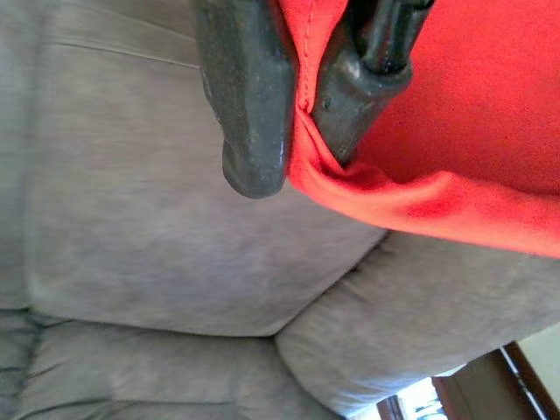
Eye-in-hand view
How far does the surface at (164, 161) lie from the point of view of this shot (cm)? 38.6 centimetres
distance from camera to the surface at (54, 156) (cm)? 37.6 centimetres
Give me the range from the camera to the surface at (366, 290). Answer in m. 0.557 metres
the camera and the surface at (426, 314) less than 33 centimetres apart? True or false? False
